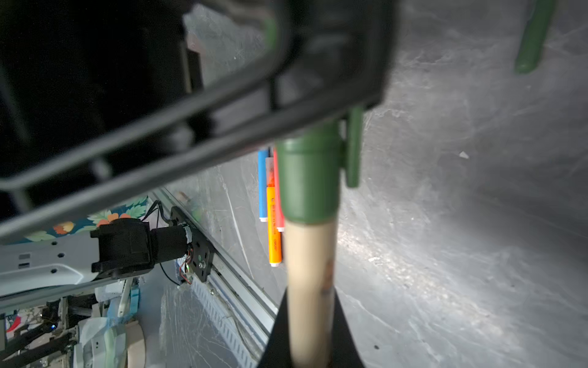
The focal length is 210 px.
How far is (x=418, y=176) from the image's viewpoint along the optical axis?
0.580 ft

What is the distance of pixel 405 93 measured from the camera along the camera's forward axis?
0.184 m

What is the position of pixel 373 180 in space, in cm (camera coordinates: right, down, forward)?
(6.6, 0.3, 20.1)

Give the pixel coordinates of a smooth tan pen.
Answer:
[310, 270]

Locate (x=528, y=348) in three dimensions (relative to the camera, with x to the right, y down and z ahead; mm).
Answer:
(146, 106, 135)

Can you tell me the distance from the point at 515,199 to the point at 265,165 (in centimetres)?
24.4

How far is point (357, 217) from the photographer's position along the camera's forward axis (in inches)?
8.30

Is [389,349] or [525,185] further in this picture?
[389,349]

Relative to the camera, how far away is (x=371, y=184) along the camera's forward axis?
0.203 metres

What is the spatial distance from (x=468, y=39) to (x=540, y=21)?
0.038 m

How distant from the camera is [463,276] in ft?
0.515

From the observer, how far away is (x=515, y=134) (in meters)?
0.141

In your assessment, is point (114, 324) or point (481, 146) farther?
point (114, 324)

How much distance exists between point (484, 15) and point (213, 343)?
540 mm

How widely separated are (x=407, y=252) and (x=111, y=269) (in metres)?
0.419

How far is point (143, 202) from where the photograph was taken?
65.5cm

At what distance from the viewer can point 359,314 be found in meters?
0.208
